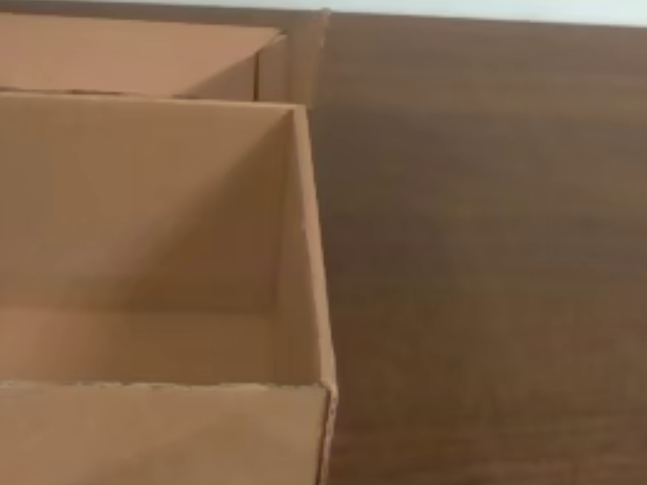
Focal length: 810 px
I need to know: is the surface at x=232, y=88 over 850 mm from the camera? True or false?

False

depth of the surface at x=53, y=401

Around 184 mm

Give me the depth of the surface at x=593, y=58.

Around 577 mm

